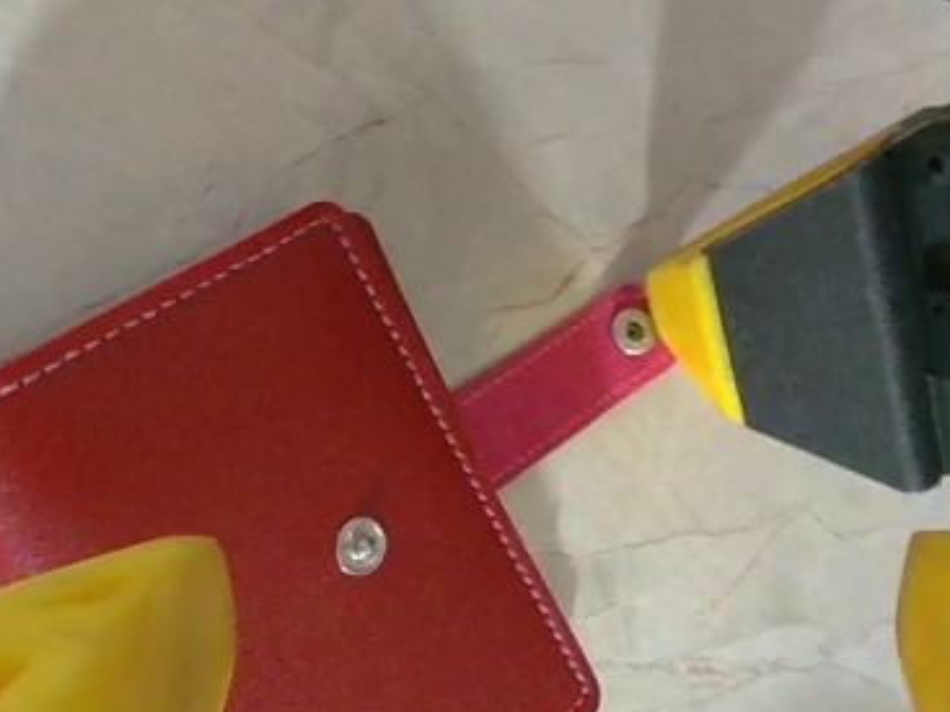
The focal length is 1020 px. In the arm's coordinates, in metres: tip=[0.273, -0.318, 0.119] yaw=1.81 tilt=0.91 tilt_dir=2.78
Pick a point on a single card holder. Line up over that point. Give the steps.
Single card holder: at (236, 475)
Where the gripper would land: (253, 544)
Error right in the picture ≈ -0.002 m
Error up in the picture ≈ 0.011 m
Picture right, in the arm's axes = (cos(yaw), sin(yaw)) = (cos(1.81), sin(1.81)) = (-0.237, 0.972)
Picture up, in the arm's axes = (-sin(yaw), cos(yaw)) = (-0.972, -0.237)
Move = error right · picture right + error up · picture up = -0.002 · (-0.237, 0.972) + 0.011 · (-0.972, -0.237) = (-0.010, -0.005) m
Goal = tip + move = (0.273, -0.318) + (-0.010, -0.005) = (0.263, -0.323) m
Length of the move = √((-0.010)² + (-0.005)²) = 0.011 m
Lined up before moving (within 0.02 m)? 0.011 < 0.02, so yes
